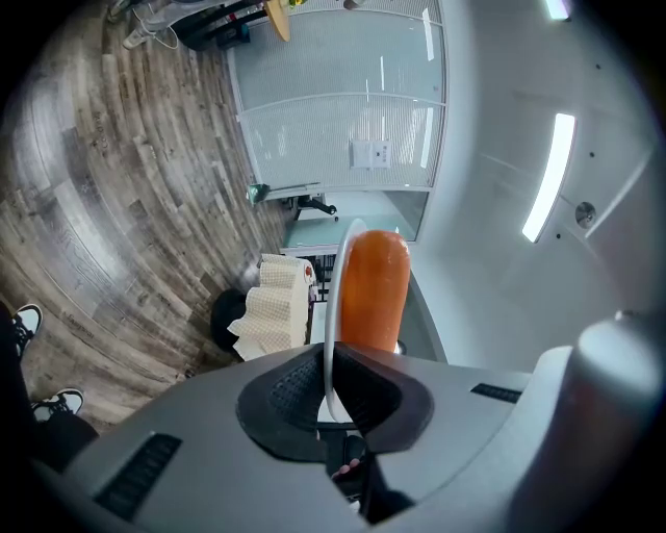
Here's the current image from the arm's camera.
pixel 221,234 distance from viewpoint (m):
1.13
point-to-point distance pixel 271,170–pixel 289,246 (m):
1.20
distance camera to pixel 216,198 (m):
1.06
distance camera to pixel 271,170 (m):
1.63
estimated 3D distance, pixel 244,255 to pixel 428,248 (m):
2.66
nearest pick (pixel 428,248, pixel 317,321):
pixel 317,321
